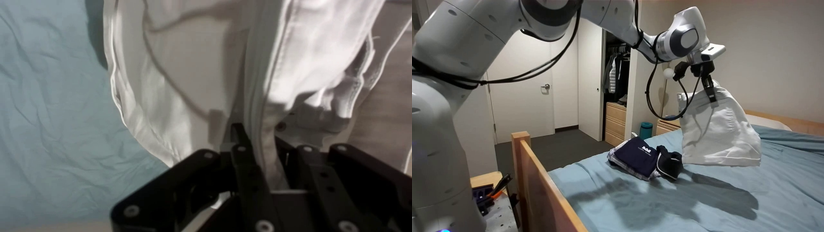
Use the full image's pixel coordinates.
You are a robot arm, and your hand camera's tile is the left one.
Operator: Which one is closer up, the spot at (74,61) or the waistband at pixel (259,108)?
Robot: the waistband at pixel (259,108)
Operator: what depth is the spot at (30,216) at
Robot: 783 mm
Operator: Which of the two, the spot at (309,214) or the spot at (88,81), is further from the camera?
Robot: the spot at (88,81)
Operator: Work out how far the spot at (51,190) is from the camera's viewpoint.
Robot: 728 mm
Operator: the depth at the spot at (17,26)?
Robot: 413 mm
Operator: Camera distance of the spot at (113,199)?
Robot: 872 mm
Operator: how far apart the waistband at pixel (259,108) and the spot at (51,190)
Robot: 819 mm
